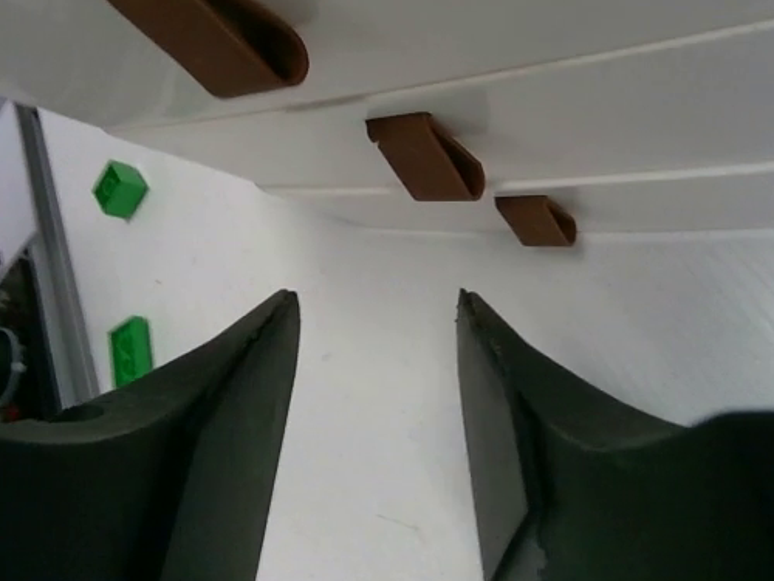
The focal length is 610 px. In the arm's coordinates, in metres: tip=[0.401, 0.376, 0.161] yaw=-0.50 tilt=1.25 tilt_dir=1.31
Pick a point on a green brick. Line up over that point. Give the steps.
Green brick: at (121, 189)
Where the gripper would land: (570, 355)
Offset right in the picture ≈ -0.330 m
Offset up in the picture ≈ 0.135 m
Picture right, in the arm's axes = (cos(yaw), sin(yaw)) = (cos(-0.50), sin(-0.50)) = (0.878, -0.479)
Picture up, in the arm's axes = (-sin(yaw), cos(yaw)) = (0.479, 0.878)
Move = offset right · picture right + offset up · picture up = -0.330 · (0.878, -0.479) + 0.135 · (0.479, 0.878) = (-0.225, 0.277) m
New position = tip + move = (0.401, 0.376) + (-0.225, 0.277) = (0.176, 0.653) m
Length of the move = √((-0.225)² + 0.277²) = 0.357 m
Already lined up (within 0.02 m)? 0.357 ≥ 0.02, so no
